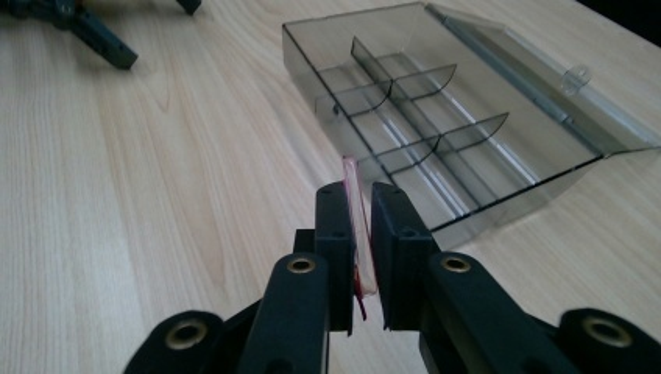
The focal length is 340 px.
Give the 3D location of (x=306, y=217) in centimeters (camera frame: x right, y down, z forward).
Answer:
(-1.4, 1.8, 20.4)

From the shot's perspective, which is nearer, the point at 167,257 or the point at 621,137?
the point at 167,257

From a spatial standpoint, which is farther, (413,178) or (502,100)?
(502,100)

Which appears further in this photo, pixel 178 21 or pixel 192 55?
pixel 178 21

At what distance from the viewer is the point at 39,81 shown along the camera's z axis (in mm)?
254

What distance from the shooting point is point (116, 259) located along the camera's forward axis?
7.07 inches

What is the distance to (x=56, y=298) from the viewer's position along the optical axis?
165mm

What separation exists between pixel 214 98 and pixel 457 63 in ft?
0.64

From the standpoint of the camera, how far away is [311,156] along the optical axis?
0.23 meters

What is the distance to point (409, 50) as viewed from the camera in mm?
309

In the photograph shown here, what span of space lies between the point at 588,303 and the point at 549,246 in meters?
0.04

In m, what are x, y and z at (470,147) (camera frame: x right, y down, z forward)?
(0.102, -0.029, 0.246)

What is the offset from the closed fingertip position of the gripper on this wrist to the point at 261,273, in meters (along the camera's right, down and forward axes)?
(-0.046, 0.040, 0.069)

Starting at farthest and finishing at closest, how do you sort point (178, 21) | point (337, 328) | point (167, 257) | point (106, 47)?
point (178, 21) → point (106, 47) → point (167, 257) → point (337, 328)

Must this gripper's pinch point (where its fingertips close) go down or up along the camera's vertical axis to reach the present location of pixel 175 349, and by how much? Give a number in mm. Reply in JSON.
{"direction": "down", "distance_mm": 19}

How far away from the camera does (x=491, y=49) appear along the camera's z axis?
0.33m

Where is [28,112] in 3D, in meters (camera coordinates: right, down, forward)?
(-0.210, -0.051, 0.235)

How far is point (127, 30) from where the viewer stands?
30.1 cm

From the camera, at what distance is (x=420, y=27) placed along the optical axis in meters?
0.29

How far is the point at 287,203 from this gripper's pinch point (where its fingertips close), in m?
0.10

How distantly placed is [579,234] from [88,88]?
0.36 m

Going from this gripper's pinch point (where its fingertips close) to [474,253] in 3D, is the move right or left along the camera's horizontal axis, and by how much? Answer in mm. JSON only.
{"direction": "right", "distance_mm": 76}

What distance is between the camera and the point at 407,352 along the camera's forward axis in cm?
16.2

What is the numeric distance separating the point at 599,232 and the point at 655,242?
3.4 centimetres

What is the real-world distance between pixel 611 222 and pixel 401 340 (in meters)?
0.17

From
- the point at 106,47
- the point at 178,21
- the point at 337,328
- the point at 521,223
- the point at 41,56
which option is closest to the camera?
the point at 337,328

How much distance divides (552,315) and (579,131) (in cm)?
10.8
